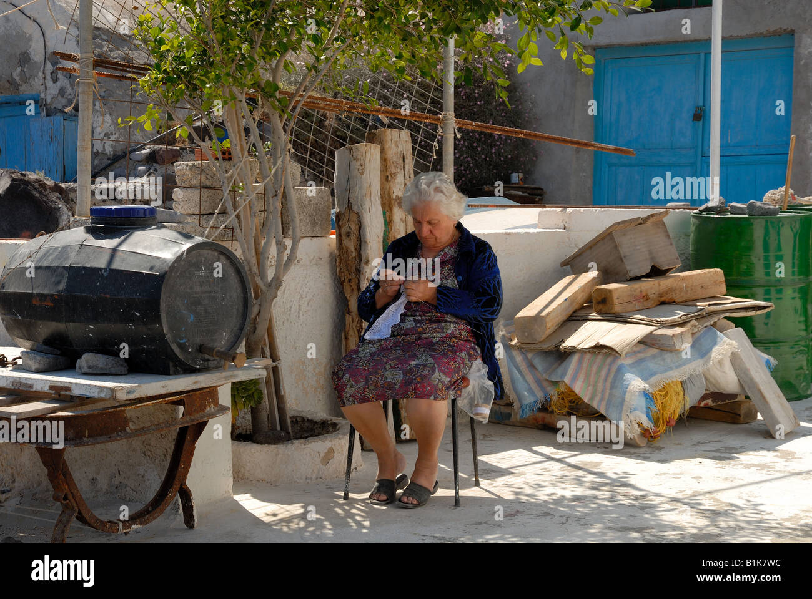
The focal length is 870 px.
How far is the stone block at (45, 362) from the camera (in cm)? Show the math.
Endpoints: (20, 359), (69, 367)
True size: about 17.1 cm
Size in pixels = sqrt((69 - 20)^2 + (367 - 359)^2) = 50 px
Depth = focal length * true size / size in pixels = 870 * 17.1 / 50 = 297.5 cm
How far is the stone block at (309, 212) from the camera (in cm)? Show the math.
Endpoints: (305, 186), (305, 237)
True size: about 27.5 cm
Size in pixels = 237 - 186 = 51 px
Depth = focal length * true size / size in pixels = 870 * 27.5 / 51 = 469.1 cm
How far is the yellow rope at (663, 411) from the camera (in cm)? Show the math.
Endpoints: (667, 382), (657, 438)
True size: about 31.1 cm
Size in pixels = sqrt((667 - 657)^2 + (438 - 382)^2) = 57 px
Depth = focal length * true size / size in pixels = 870 * 31.1 / 57 = 474.7 cm
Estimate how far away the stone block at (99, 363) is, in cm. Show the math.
Endpoints: (76, 363), (127, 364)
True size: about 17.4 cm
Size in pixels = sqrt((127 - 76)^2 + (364 - 363)^2) = 51 px
Depth = focal length * true size / size in pixels = 870 * 17.4 / 51 = 296.8 cm
